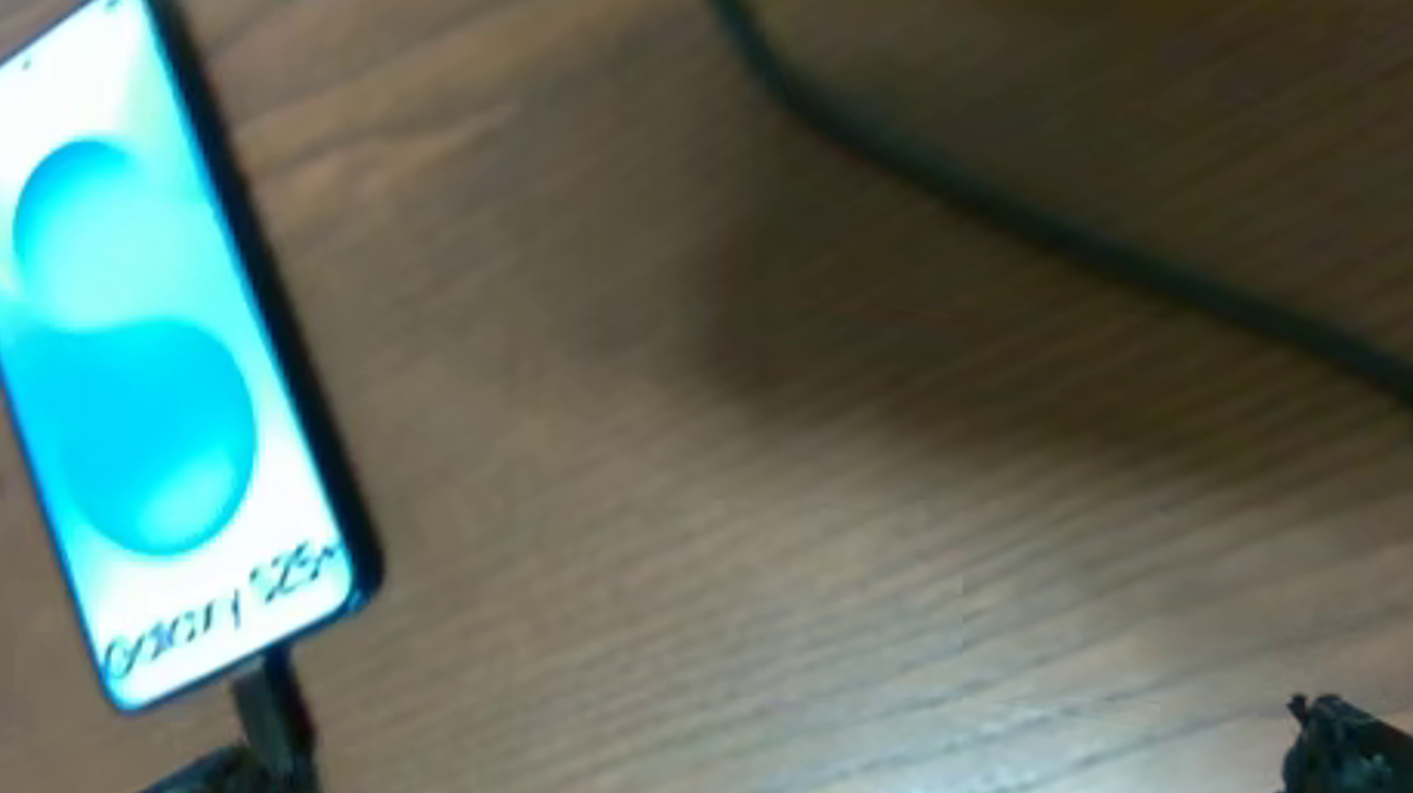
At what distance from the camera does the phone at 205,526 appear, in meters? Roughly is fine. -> 0.22 meters
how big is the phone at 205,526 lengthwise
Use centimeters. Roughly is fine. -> 15 centimeters
